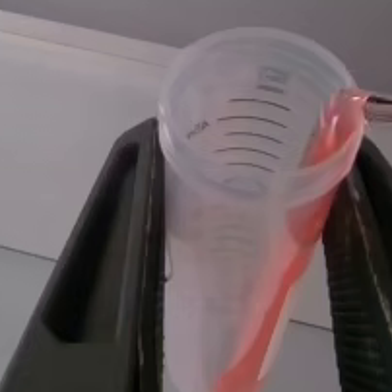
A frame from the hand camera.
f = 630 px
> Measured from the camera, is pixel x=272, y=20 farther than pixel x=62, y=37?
yep
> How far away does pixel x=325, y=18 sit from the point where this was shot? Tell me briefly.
I'd say 99.0cm.
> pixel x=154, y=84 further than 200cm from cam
nope
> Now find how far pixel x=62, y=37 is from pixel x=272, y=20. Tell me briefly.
It's about 35.4cm.
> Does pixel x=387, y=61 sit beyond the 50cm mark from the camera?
yep
